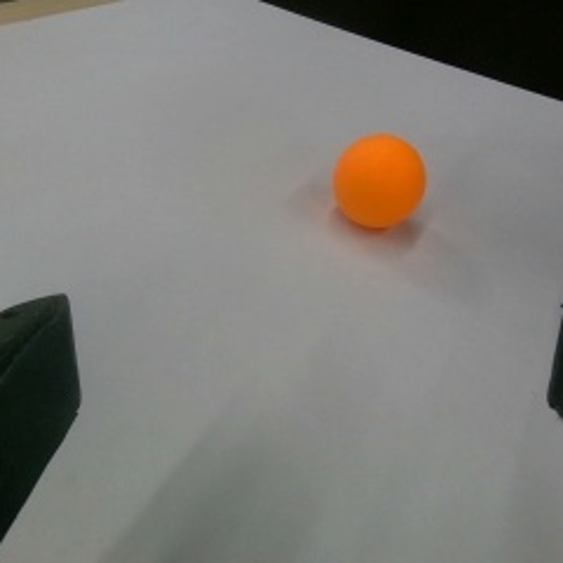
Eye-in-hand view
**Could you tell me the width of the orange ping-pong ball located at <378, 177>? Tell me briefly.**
The physical width of the orange ping-pong ball located at <378, 177> comes out to 3.9 cm.

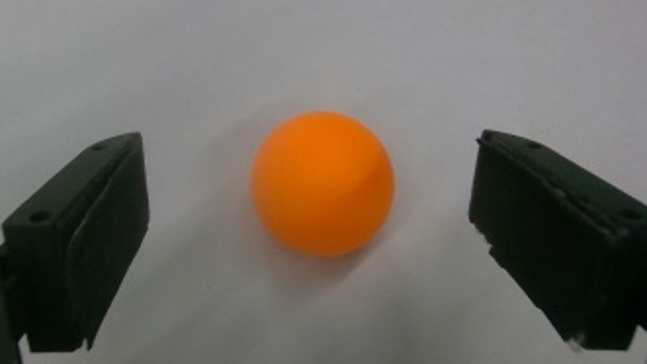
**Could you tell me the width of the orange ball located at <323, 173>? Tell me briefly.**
The physical width of the orange ball located at <323, 173> comes out to 3.7 cm.

